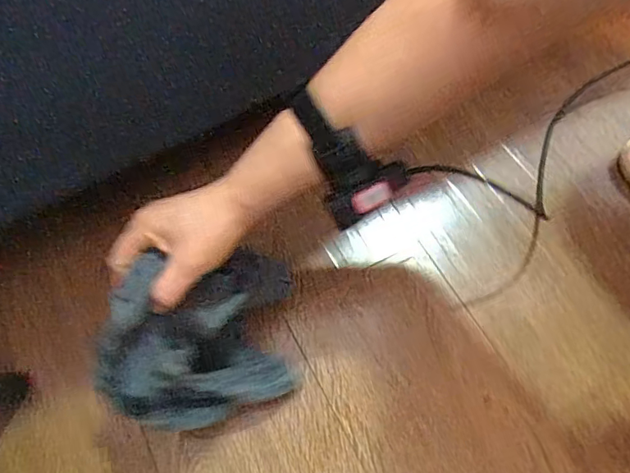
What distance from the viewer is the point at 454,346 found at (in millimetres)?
493

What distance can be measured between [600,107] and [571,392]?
366 millimetres

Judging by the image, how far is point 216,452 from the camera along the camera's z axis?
1.485 ft

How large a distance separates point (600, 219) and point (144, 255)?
0.48m

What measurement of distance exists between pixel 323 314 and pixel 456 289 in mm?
141

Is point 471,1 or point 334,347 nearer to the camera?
point 471,1

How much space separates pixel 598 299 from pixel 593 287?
0.044ft

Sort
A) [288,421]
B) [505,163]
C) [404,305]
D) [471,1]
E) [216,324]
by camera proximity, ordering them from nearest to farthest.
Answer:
[471,1] → [216,324] → [288,421] → [404,305] → [505,163]

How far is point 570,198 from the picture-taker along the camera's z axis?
22.39 inches

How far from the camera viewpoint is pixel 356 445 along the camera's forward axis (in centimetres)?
45.4

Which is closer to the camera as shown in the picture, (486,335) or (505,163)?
(486,335)

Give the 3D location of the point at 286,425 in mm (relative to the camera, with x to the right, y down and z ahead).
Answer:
(-27, 178, 465)

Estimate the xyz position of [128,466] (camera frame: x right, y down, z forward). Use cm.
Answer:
(-17.4, 21.4, 45.3)

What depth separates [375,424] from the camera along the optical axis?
46.2 cm

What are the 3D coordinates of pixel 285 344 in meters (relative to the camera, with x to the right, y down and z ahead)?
(-0.030, 0.108, 0.495)

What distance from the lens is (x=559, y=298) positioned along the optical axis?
1.682 feet

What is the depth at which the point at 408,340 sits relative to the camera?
49.8 centimetres

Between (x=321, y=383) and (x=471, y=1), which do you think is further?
(x=321, y=383)

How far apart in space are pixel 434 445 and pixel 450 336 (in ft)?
0.34

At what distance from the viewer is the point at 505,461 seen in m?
0.45

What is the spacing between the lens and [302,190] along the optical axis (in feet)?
1.22

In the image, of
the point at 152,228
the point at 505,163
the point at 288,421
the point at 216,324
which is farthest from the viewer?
the point at 505,163

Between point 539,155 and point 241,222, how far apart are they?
0.40 m
